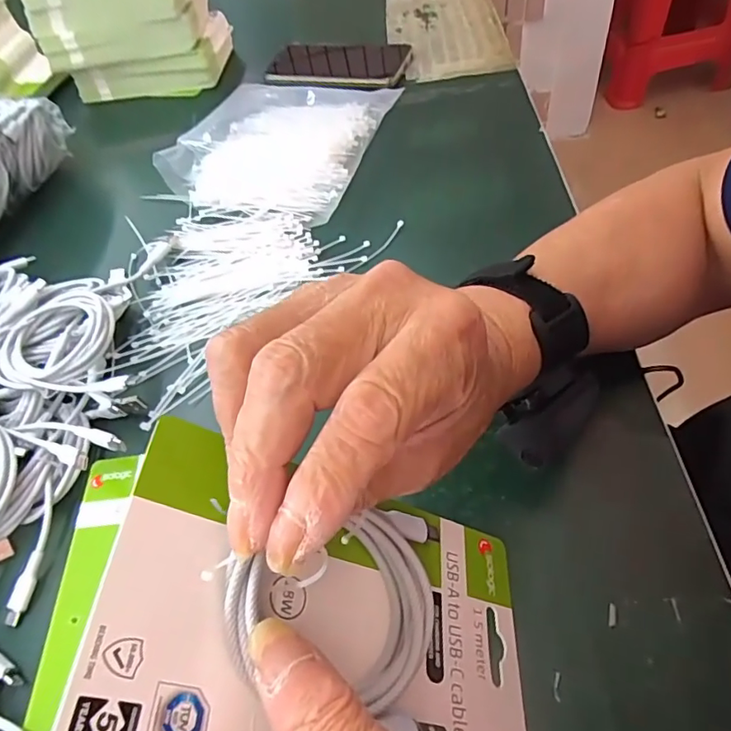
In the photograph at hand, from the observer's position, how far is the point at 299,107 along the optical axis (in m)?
0.53

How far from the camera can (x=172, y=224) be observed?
18.50 inches

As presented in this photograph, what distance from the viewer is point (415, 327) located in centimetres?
16.2

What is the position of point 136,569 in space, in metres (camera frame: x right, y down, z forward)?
(-0.070, 0.062, 0.162)

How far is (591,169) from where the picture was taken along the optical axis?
1709 mm

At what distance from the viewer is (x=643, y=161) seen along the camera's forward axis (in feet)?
5.65

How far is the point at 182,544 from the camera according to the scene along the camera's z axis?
175 mm

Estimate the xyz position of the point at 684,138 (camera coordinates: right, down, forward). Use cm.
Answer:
(100.5, -71.7, 167.5)

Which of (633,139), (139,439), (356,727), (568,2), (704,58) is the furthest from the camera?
(633,139)

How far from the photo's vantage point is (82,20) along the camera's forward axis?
0.55 m

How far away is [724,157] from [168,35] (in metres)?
0.53

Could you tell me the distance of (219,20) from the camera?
2.018ft

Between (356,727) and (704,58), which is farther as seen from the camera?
(704,58)

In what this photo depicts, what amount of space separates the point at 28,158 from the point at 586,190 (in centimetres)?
168.3

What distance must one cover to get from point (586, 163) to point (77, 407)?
174.4cm

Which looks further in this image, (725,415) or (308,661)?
(725,415)

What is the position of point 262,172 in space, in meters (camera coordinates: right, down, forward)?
(-0.093, -0.176, 0.482)

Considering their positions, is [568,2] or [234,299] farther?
[568,2]

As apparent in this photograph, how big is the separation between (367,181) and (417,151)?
68 millimetres

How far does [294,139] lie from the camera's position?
1.633 ft

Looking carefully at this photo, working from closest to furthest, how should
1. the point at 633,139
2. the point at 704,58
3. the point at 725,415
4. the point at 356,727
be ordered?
the point at 356,727 < the point at 725,415 < the point at 704,58 < the point at 633,139

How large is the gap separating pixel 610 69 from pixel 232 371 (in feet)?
5.71

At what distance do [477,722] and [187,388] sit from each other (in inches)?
10.58
